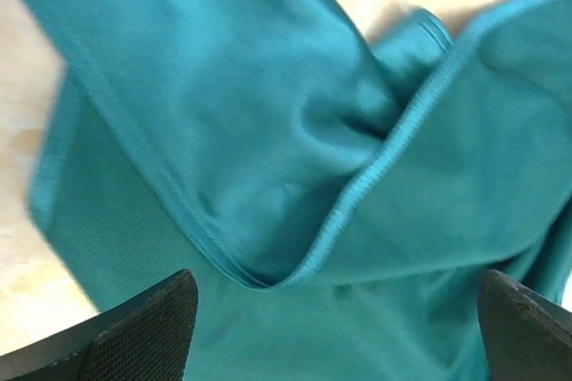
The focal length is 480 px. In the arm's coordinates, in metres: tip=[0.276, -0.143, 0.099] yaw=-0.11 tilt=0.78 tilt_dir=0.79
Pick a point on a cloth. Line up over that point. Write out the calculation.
Cloth: pixel (317, 167)
Spot straight below the gripper: (246, 223)
Offset right in the image ≈ 0.029 m
Offset up in the image ≈ 0.024 m
Image right, in the arm's axes = (cos(yaw), sin(yaw)) = (cos(-0.11), sin(-0.11)) = (0.994, -0.110)
Image up, in the arm's axes = (-sin(yaw), cos(yaw)) = (0.110, 0.994)
Move = offset right × image right + offset up × image up = 0.029 × (0.994, -0.110) + 0.024 × (0.110, 0.994) = (0.031, 0.021) m
Target = tip + move = (0.276, -0.143) + (0.031, 0.021) = (0.307, -0.122) m
Length of the move = √(0.031² + 0.021²) = 0.037 m
Lined up before the move (within 0.02 m)? 0.037 ≥ 0.02, so no
